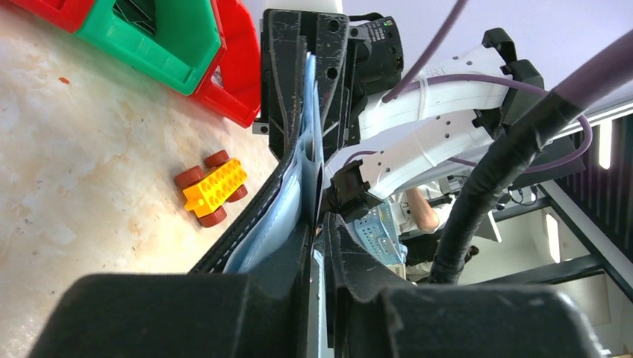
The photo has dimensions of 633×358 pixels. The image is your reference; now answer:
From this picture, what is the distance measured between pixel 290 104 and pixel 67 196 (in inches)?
6.57

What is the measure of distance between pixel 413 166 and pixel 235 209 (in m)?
0.273

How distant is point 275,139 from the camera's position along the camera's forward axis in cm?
25.2

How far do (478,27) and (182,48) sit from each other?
2.086 ft

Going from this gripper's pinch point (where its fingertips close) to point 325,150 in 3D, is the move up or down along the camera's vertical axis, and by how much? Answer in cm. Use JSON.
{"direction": "up", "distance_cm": 4.2}

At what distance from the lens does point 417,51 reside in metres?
0.733

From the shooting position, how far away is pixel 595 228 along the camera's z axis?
11.501 feet

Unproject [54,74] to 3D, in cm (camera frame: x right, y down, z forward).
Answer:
(-20.4, -8.0, 24.3)

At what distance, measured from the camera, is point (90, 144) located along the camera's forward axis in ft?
0.823

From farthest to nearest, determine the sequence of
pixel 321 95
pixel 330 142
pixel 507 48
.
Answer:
pixel 507 48
pixel 330 142
pixel 321 95

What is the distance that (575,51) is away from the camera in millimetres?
737

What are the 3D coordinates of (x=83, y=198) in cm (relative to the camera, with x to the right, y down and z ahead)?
(-17.2, 1.4, 23.0)

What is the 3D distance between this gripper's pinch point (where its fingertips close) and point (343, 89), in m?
0.134

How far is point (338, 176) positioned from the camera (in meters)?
0.572

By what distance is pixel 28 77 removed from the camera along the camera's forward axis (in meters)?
0.224

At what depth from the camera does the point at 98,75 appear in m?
0.281

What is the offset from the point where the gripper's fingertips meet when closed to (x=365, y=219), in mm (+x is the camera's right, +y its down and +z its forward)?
(126, 98, 784)

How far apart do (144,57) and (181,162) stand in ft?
0.356

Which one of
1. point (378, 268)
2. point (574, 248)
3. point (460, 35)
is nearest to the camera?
point (378, 268)

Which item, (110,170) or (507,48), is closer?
(110,170)

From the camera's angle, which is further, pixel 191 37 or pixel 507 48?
pixel 507 48

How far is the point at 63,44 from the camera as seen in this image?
10.19 inches

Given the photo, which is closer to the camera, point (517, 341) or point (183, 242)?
point (517, 341)

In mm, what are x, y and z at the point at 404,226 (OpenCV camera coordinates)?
(415, 237, 1612)

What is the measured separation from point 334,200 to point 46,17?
0.438 m

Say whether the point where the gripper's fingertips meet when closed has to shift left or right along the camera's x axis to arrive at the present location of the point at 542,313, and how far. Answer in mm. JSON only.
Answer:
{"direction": "right", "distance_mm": 22}
